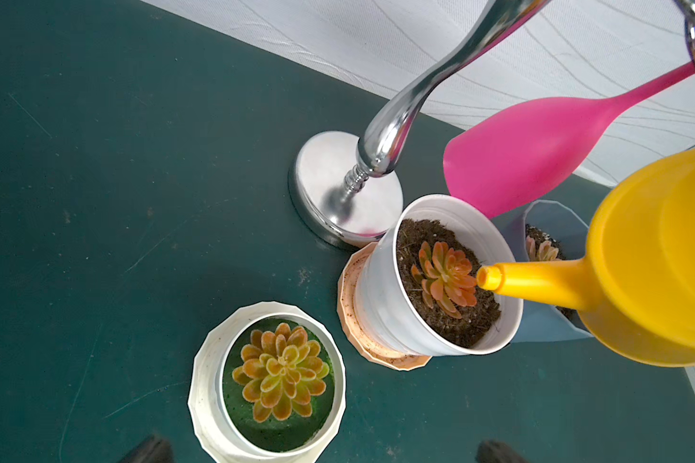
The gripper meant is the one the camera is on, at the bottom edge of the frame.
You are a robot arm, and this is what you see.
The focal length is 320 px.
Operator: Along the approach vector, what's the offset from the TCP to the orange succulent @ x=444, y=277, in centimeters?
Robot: Estimated 17.1 centimeters.
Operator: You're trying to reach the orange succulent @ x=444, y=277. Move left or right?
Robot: It's right for the orange succulent @ x=444, y=277.
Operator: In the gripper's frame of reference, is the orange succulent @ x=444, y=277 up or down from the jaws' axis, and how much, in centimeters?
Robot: Move 3.1 centimeters down.
